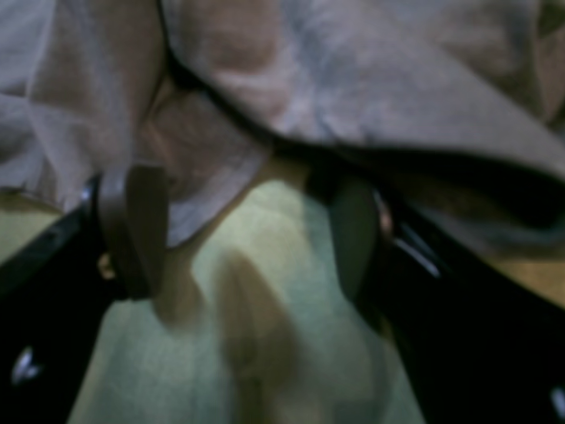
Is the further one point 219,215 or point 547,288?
point 219,215

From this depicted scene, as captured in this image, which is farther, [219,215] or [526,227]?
[219,215]

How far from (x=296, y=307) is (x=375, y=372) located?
32 millimetres

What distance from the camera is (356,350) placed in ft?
0.362

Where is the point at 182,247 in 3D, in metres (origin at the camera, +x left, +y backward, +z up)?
(0.038, -0.120, -0.013)

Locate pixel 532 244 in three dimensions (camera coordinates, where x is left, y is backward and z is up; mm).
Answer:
(-63, -89, -8)

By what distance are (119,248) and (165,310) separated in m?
0.069

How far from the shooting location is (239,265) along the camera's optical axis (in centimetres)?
12.7

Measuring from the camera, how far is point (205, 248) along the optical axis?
123mm

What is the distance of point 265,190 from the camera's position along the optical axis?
11.7 cm

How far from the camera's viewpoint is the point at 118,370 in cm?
13.7

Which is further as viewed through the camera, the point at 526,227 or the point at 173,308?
the point at 173,308

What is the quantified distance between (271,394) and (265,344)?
17 mm

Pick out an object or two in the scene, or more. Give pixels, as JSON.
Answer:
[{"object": "shirt", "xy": [318, 76]}]

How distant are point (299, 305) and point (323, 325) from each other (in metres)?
0.010

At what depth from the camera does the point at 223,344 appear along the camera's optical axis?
0.407ft

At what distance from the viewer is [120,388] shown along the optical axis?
135 millimetres

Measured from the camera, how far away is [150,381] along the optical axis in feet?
0.431
